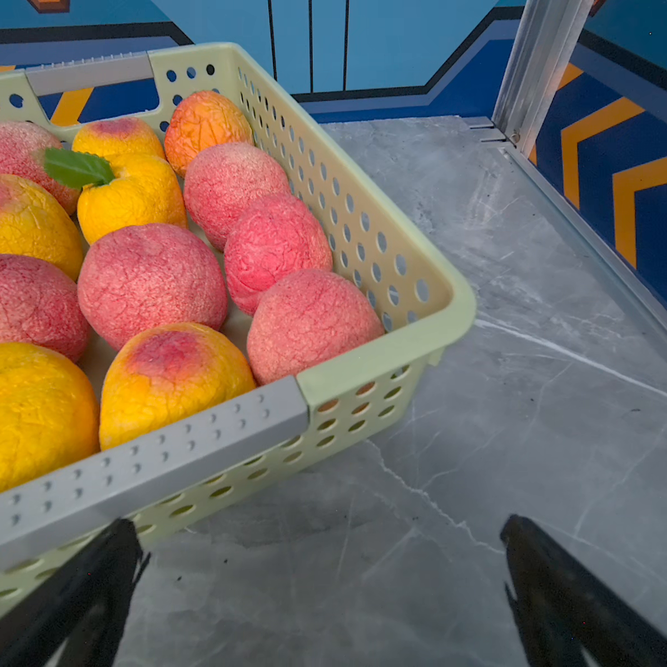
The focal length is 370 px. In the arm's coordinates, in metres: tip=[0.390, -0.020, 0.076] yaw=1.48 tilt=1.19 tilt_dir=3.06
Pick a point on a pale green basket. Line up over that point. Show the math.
Pale green basket: at (133, 455)
Spot straight below the gripper: (322, 587)
Error right in the image ~ -0.045 m
Error up in the image ~ 0.012 m
Image right, in the arm's axes = (cos(yaw), sin(yaw)) = (cos(1.48), sin(1.48)) = (0.091, 0.996)
Image up, in the arm's axes = (-sin(yaw), cos(yaw)) = (-0.996, 0.091)
Move = error right * image right + error up * image up = -0.045 * (0.091, 0.996) + 0.012 * (-0.996, 0.091) = (-0.016, -0.044) m
Target = tip + move = (0.390, -0.020) + (-0.016, -0.044) = (0.374, -0.064) m
Length of the move = sqrt((-0.016)**2 + (-0.044)**2) = 0.047 m
Already lined up (within 0.02 m)? 0.047 >= 0.02, so no
